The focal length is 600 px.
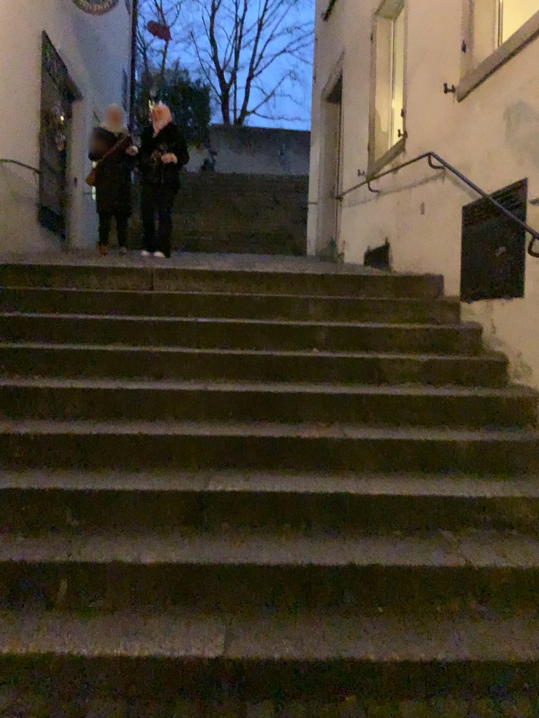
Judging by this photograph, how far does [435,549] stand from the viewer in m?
2.26

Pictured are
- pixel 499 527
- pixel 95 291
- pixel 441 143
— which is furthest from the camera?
pixel 441 143

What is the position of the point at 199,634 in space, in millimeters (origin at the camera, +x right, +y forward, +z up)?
(-223, 1932, -912)

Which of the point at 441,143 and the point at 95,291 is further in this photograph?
the point at 441,143

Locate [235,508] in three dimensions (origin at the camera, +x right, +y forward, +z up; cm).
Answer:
(-13, 244, -64)

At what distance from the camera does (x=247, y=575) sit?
2.16 meters

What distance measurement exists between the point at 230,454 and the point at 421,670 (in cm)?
120

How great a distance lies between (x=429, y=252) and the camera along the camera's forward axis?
4414 mm

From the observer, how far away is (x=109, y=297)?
3889 mm

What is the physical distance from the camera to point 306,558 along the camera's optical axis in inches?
84.8

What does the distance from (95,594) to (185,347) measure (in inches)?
62.6

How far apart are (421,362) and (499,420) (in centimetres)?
59

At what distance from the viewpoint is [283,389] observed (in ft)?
10.3

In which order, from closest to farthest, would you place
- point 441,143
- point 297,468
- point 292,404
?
point 297,468 → point 292,404 → point 441,143

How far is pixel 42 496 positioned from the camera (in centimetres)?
247

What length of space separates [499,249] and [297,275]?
1.39 m

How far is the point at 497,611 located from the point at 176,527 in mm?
1192

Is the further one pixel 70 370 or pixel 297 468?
pixel 70 370

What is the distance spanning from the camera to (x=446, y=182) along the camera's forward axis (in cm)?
412

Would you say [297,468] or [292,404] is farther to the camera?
[292,404]

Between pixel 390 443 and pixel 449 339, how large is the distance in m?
1.10

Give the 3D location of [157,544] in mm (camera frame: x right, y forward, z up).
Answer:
(-411, 2215, -714)

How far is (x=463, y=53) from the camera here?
408cm
